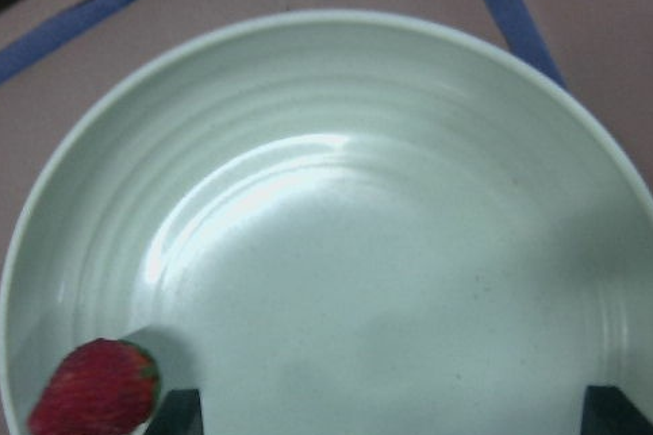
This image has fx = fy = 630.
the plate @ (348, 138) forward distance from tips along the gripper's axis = 0.045 metres
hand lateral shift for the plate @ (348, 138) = 0.012 metres left
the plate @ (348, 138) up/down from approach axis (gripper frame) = 0.066 metres up
